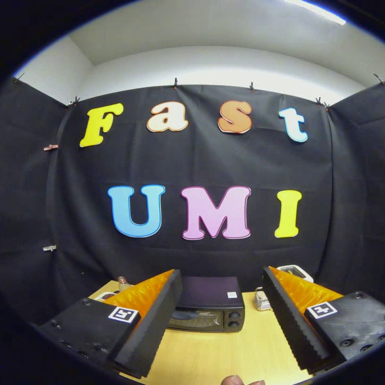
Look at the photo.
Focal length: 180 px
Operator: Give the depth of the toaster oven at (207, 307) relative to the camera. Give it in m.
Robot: 0.432
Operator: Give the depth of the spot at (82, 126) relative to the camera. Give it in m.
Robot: 1.001
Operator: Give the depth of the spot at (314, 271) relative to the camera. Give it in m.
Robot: 0.865
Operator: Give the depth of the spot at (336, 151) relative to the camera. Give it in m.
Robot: 0.903
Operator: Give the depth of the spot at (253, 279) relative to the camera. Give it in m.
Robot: 0.874
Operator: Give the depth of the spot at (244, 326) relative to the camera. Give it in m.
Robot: 0.459
